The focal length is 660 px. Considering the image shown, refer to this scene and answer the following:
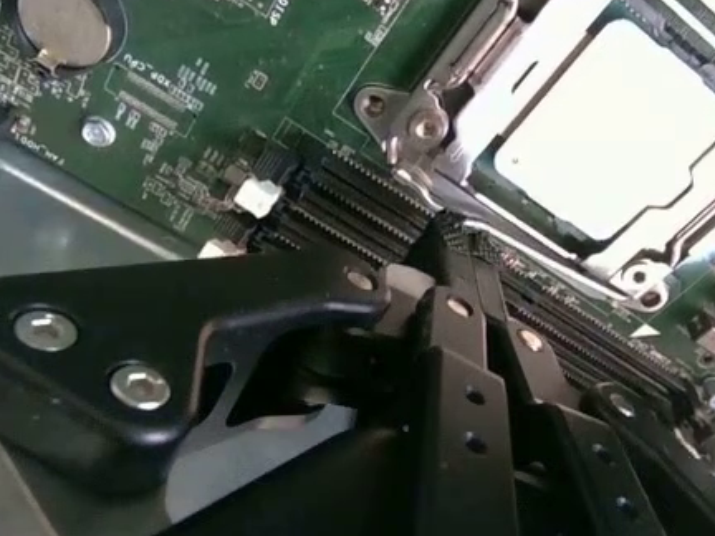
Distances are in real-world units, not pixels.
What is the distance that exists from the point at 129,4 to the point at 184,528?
12.6cm

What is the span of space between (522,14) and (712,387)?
0.416 ft

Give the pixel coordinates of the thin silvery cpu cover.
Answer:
[452,68]

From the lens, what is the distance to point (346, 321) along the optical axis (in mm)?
106

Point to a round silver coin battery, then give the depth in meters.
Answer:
(58,17), 0.149 meters

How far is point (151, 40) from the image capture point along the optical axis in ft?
0.511

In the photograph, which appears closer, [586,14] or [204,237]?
[586,14]

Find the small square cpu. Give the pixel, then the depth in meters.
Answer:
[626,119], 0.144 meters

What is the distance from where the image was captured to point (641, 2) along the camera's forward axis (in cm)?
13.4

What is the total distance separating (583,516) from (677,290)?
0.392ft

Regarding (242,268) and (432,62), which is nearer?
(242,268)

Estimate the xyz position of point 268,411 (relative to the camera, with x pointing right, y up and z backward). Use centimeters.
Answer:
(-1.4, -2.3, -10.4)

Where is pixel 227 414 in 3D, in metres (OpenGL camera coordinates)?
(-0.019, -0.022, -0.097)

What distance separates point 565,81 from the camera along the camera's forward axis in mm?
141

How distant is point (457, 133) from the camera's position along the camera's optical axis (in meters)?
0.152

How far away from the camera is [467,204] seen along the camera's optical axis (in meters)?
0.168

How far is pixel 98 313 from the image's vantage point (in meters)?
0.080

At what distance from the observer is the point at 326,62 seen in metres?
0.154

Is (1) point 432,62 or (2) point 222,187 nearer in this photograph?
(1) point 432,62

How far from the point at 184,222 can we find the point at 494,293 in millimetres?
91

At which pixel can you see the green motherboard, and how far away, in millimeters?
(297, 2), 147 millimeters
